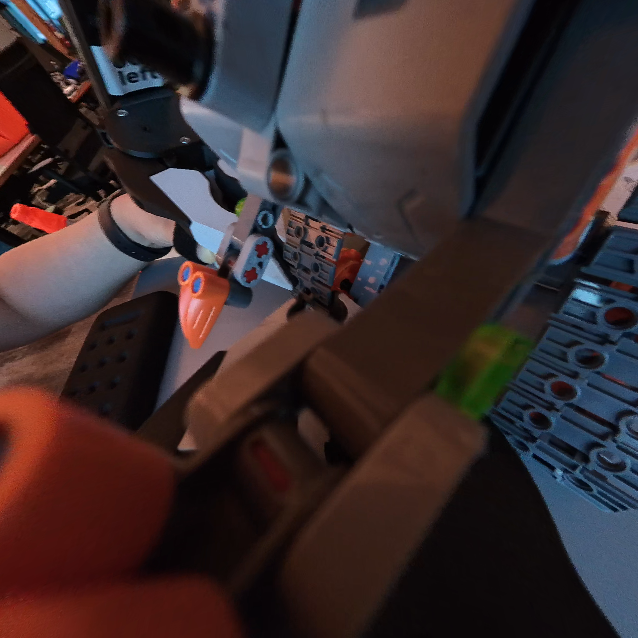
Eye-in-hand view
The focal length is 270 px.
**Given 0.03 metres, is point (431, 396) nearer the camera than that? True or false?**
False.

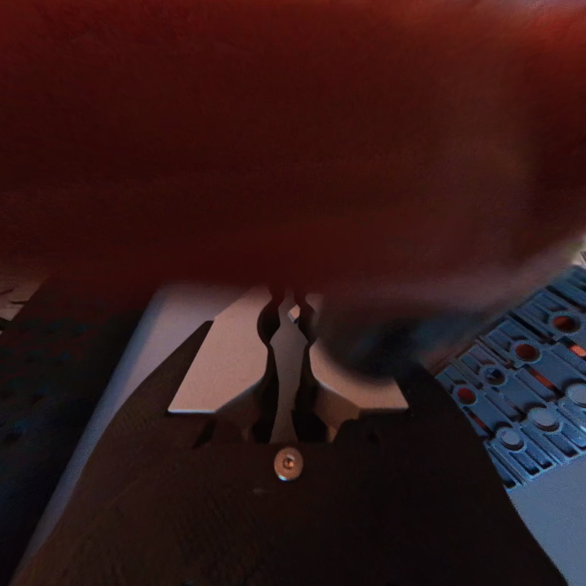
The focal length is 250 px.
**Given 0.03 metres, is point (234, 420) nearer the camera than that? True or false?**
False.

